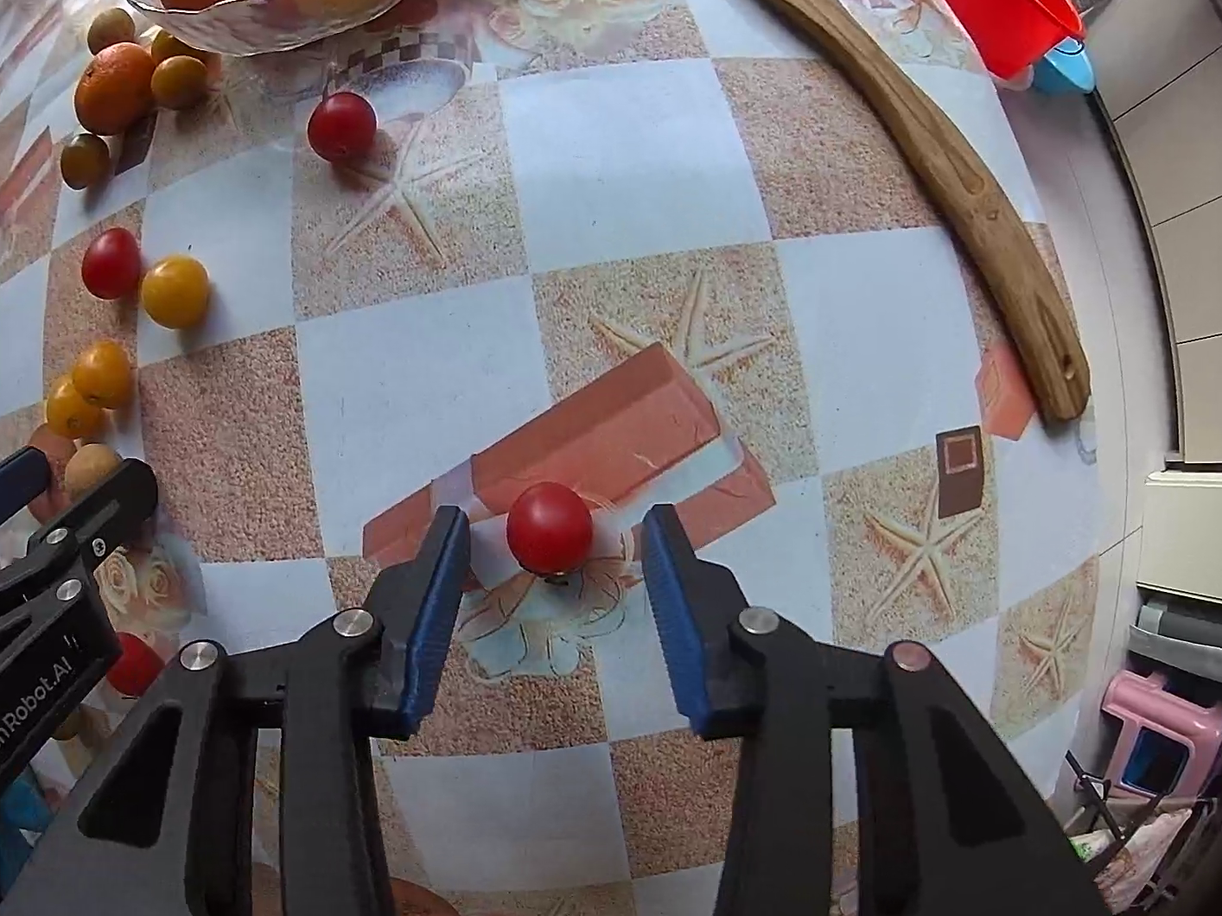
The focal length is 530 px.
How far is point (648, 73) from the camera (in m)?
0.138
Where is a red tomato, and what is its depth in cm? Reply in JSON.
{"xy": [550, 526], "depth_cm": 11.2}
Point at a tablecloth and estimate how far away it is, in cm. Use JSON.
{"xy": [617, 162], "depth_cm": 13.5}
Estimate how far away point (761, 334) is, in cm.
13.0
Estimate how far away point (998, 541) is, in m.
0.119
